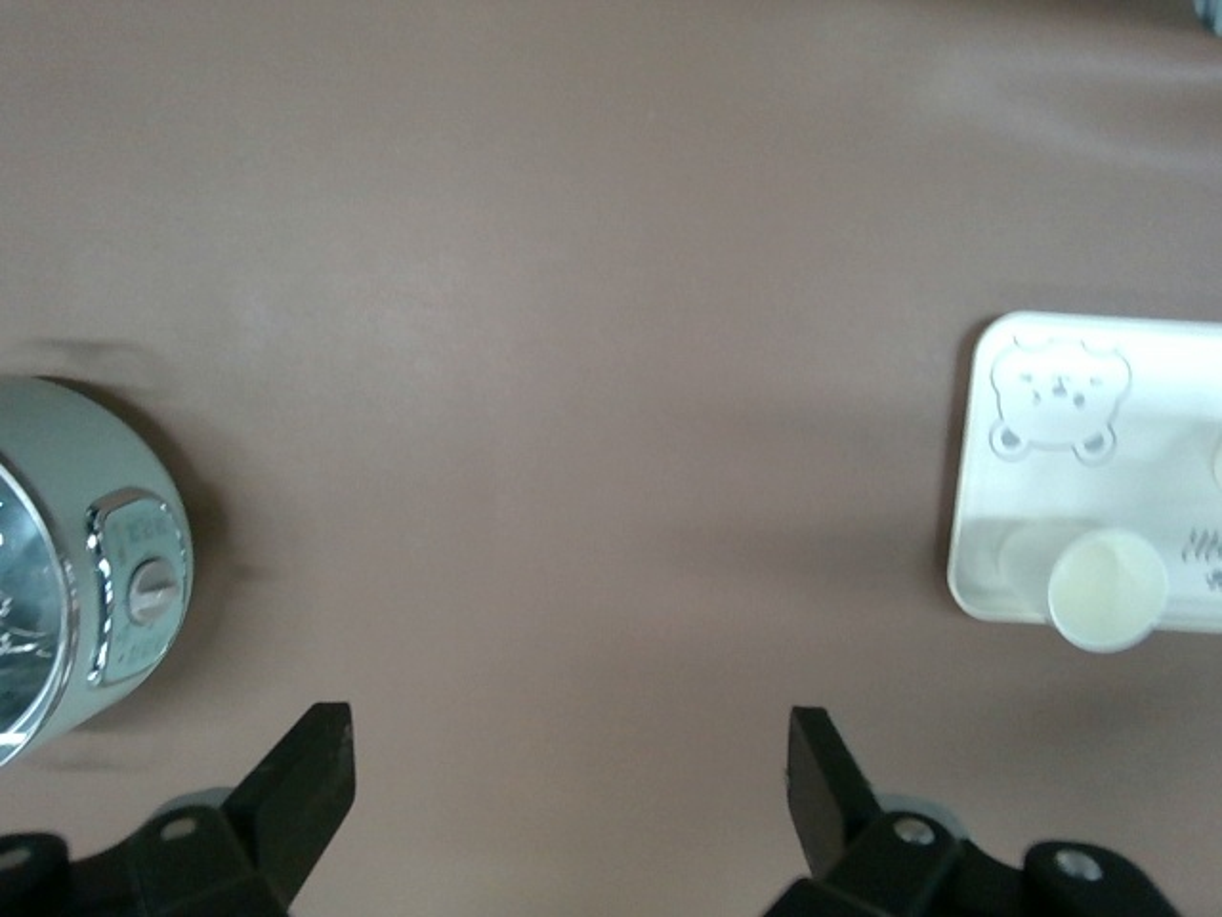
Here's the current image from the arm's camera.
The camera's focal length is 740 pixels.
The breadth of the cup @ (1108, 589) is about 7 cm.
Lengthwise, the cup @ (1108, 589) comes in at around 11 cm.
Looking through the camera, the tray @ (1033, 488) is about 54 cm away.
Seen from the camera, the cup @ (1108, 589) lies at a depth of 46 cm.
